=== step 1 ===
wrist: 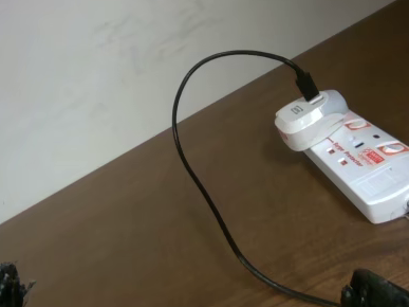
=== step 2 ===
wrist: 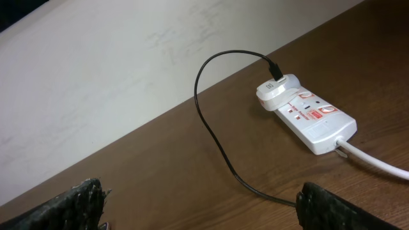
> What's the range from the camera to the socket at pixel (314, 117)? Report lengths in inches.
12 inches
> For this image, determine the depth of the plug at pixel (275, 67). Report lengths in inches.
14 inches
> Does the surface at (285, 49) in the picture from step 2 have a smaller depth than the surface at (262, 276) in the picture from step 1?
no
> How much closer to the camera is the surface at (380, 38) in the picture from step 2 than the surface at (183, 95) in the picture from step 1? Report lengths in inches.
8 inches
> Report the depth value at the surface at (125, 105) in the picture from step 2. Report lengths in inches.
24 inches
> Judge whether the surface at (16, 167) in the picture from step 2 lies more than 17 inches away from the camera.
yes
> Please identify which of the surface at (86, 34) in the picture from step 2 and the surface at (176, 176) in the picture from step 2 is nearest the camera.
the surface at (176, 176) in the picture from step 2
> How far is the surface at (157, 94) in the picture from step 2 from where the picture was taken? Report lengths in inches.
24 inches
